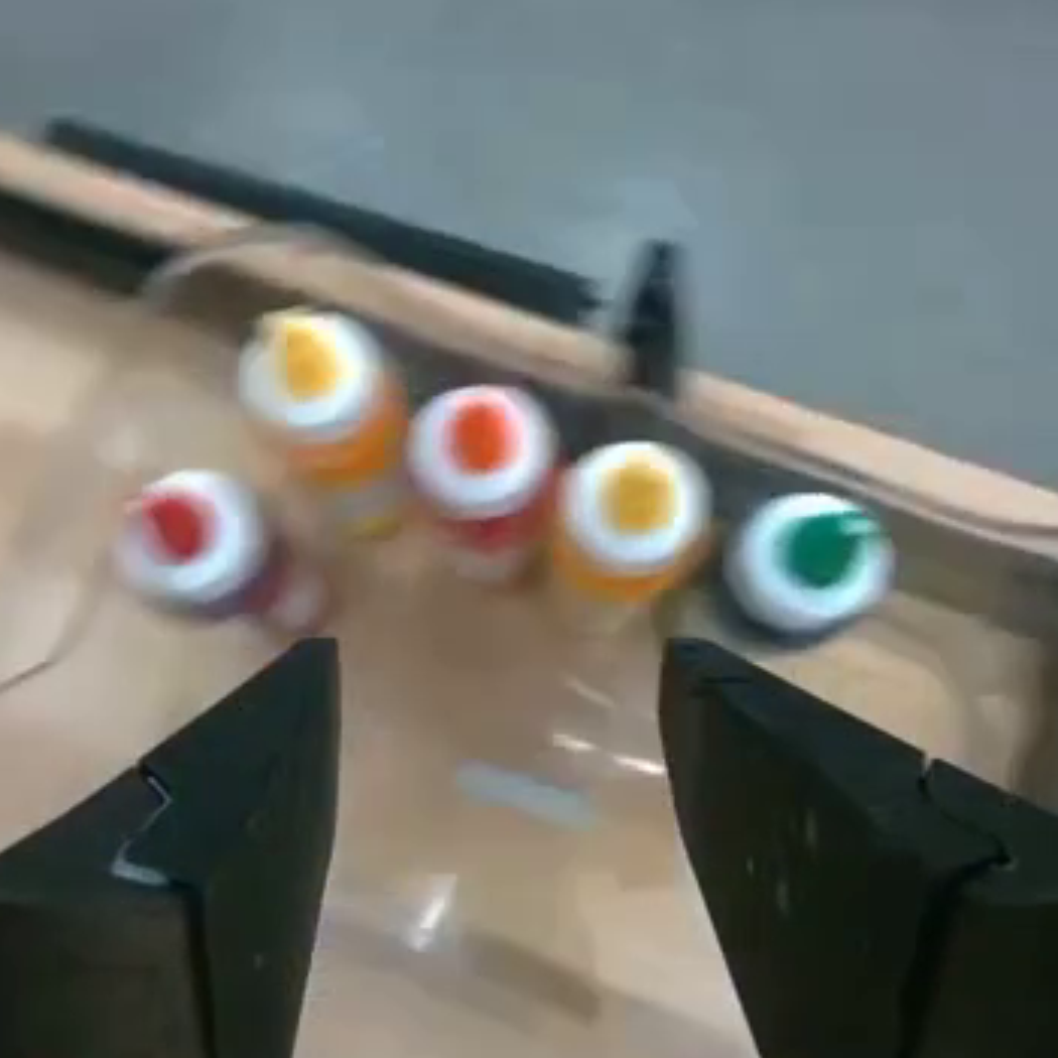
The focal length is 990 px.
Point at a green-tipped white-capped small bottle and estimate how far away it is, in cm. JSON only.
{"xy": [805, 557], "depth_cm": 19.8}
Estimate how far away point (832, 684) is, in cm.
29.2
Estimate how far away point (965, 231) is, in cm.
123.1
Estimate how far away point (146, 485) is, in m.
0.32
